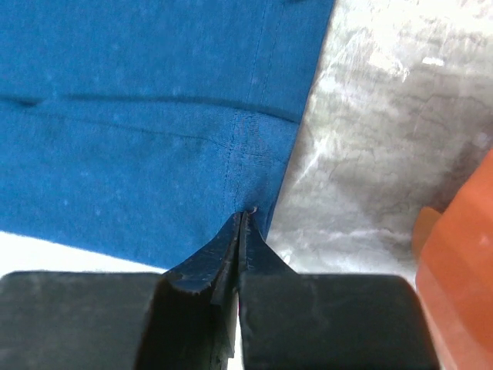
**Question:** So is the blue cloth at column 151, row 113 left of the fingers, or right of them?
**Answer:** Left, that's it.

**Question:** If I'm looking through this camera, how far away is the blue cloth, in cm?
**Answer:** About 13.6 cm from the camera.

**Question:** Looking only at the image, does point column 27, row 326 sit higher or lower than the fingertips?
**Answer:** In the image, point column 27, row 326 appears lower than the fingertips.

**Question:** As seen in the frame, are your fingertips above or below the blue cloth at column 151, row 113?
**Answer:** The fingertips appear below the blue cloth at column 151, row 113 in the frame.

